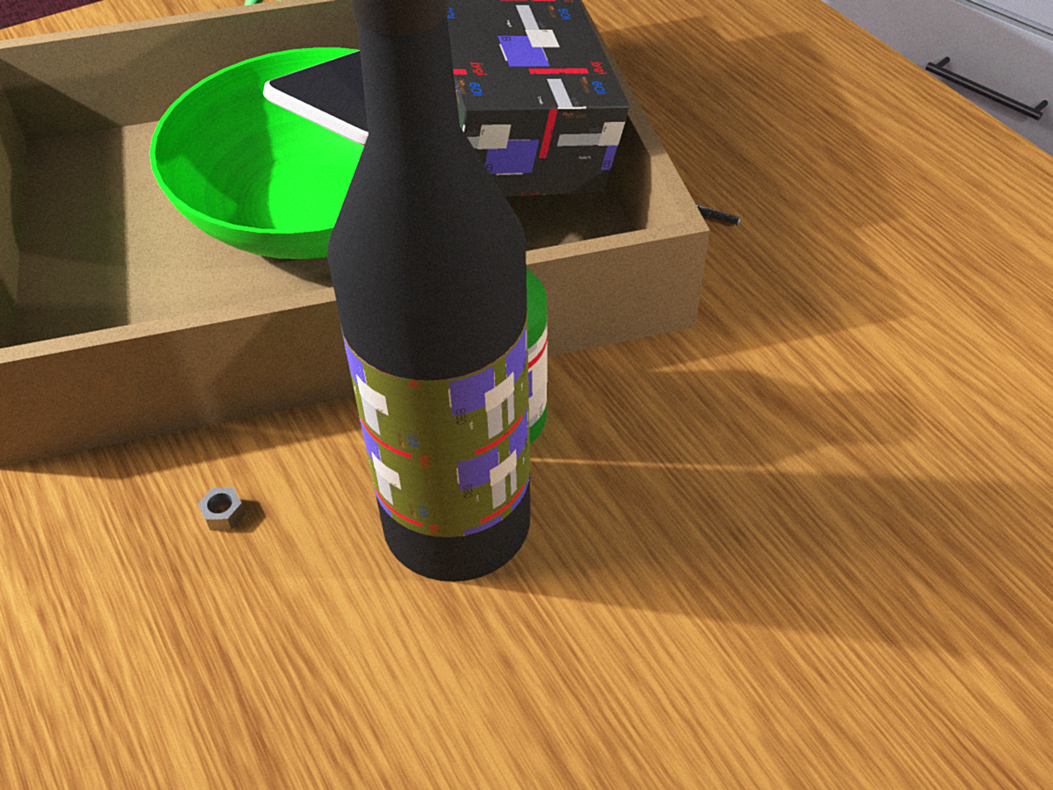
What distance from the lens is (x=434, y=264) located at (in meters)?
0.386

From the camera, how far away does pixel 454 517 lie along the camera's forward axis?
49.3 centimetres

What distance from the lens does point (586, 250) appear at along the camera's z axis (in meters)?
0.579

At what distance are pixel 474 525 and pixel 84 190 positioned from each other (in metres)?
0.405

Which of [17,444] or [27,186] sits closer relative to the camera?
[17,444]

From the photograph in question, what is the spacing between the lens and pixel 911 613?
0.522 meters

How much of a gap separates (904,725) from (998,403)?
20.8cm

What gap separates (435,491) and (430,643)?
0.275ft

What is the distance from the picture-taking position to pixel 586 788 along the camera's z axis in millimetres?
469

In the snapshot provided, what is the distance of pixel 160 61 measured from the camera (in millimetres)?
747

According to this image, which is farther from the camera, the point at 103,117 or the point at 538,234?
the point at 103,117

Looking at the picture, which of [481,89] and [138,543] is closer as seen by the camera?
[138,543]

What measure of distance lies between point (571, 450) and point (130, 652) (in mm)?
241

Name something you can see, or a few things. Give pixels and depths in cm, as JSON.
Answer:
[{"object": "nut", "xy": [218, 500], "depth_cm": 56.3}, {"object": "bottle", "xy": [433, 309], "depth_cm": 39.4}]

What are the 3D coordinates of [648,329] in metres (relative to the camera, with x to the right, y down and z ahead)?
(0.071, -0.038, 0.636)

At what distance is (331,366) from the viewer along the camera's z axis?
592 mm

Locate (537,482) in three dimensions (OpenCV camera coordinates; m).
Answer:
(0.006, 0.046, 0.574)

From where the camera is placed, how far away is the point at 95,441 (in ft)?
1.931
